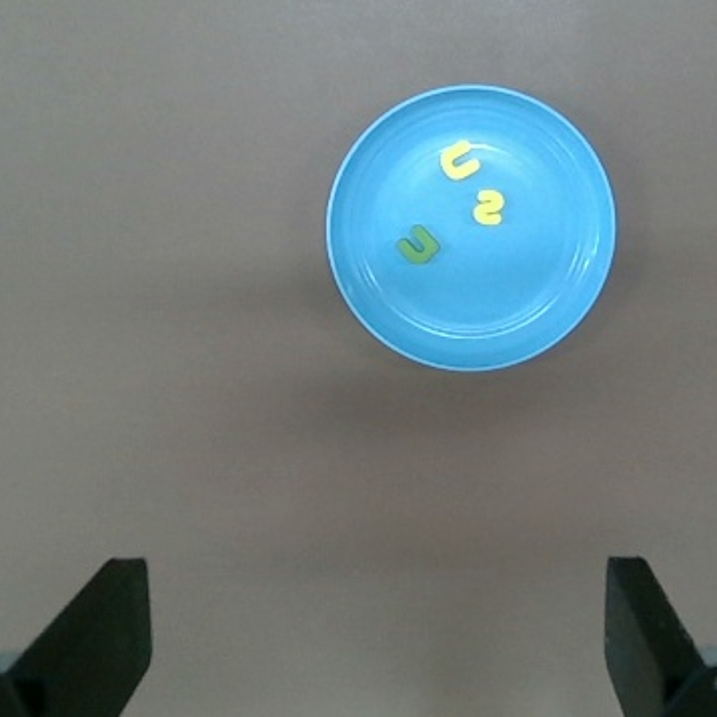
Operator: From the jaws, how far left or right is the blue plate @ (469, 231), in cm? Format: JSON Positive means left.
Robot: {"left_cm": -3.8}
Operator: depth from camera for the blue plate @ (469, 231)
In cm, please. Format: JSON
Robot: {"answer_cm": 54.6}
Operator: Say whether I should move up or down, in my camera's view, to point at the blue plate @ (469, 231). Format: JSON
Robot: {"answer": "up"}
